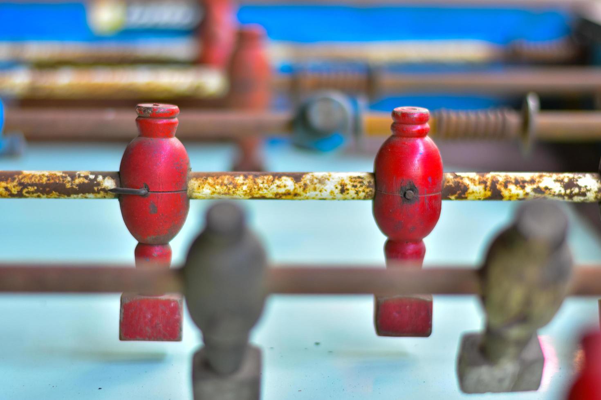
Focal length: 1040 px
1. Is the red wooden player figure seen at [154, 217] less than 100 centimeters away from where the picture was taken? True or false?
True
